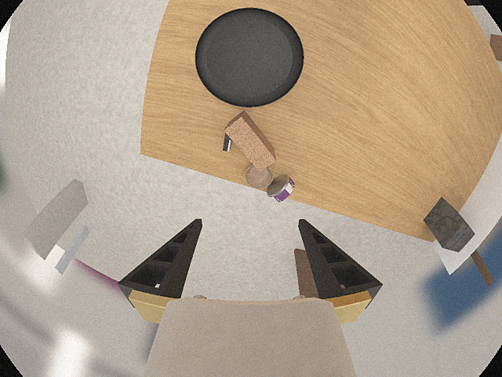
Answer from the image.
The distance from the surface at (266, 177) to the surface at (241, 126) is 211 millimetres.
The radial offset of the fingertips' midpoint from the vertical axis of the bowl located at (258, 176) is 182 millimetres.
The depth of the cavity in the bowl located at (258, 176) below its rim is 20 millimetres.
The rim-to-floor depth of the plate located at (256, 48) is 17 millimetres.
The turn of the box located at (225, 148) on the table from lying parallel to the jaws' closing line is 79°.
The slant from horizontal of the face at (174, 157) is 0°.
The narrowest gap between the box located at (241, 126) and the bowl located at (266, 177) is 8 millimetres.
